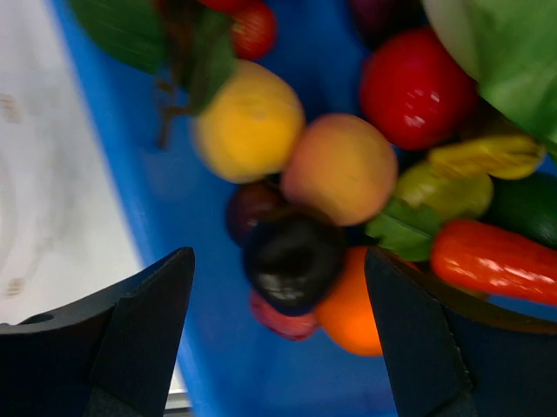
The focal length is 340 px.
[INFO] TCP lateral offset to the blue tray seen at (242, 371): 2.4 centimeters to the left
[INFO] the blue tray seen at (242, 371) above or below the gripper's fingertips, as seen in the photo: below
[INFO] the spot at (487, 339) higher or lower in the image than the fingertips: lower
